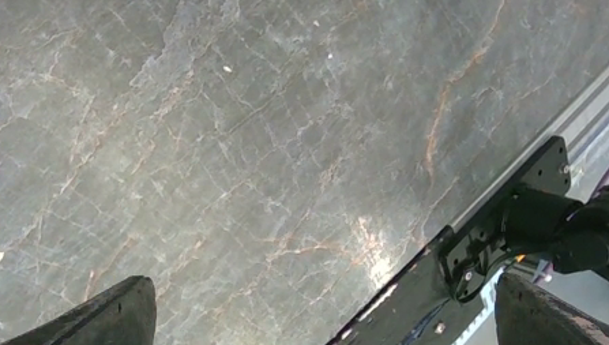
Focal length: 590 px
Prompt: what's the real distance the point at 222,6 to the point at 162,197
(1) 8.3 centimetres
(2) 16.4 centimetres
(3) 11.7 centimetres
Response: 3

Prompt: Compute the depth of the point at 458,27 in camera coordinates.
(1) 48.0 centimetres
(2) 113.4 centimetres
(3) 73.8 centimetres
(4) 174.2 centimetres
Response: 1

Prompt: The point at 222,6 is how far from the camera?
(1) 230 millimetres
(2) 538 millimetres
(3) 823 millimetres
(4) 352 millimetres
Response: 4

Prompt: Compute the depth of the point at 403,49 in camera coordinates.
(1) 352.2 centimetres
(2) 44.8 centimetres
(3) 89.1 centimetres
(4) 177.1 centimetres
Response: 2

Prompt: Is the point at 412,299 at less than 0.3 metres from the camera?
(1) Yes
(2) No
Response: 2

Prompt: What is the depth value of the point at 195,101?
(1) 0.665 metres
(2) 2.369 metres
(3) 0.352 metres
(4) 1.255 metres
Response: 3

